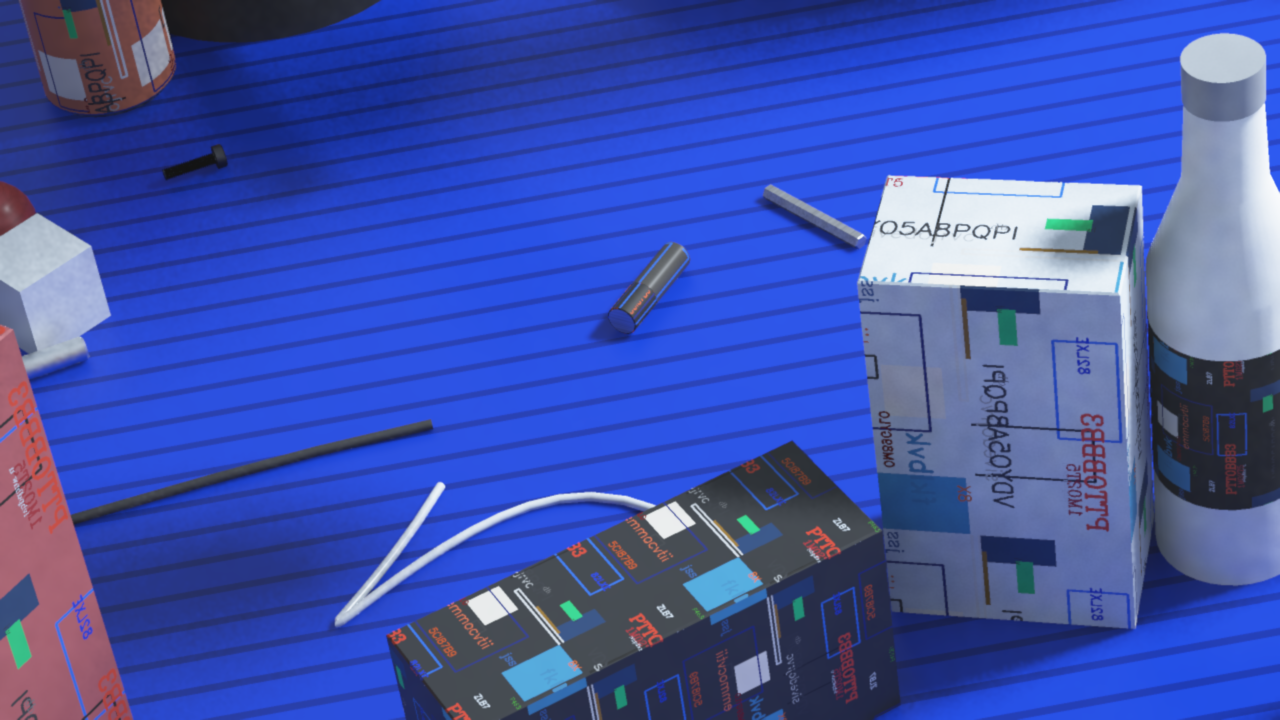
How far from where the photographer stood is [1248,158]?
125.3 centimetres

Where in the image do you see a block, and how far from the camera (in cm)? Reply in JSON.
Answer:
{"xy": [48, 285], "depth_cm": 155.1}

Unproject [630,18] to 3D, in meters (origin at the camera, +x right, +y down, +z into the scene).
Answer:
(-0.005, -0.168, 1.717)

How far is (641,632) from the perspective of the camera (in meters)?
1.252

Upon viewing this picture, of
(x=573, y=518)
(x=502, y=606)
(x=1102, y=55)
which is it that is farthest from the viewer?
(x=1102, y=55)

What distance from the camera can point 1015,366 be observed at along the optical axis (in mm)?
1279

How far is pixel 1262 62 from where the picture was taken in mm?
1236

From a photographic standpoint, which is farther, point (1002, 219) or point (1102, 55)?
point (1102, 55)

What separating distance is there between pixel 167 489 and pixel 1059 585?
15.25 inches

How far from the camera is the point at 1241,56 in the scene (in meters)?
1.240

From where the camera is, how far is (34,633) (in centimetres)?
131.1

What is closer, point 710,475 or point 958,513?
point 958,513

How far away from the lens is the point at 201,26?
5.713ft

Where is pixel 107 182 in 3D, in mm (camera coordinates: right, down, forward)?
(-254, -85, 1665)

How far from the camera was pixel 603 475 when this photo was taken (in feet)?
4.791

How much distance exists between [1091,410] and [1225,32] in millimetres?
416

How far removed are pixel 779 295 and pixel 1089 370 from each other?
28.6cm

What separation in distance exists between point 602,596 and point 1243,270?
26.2cm
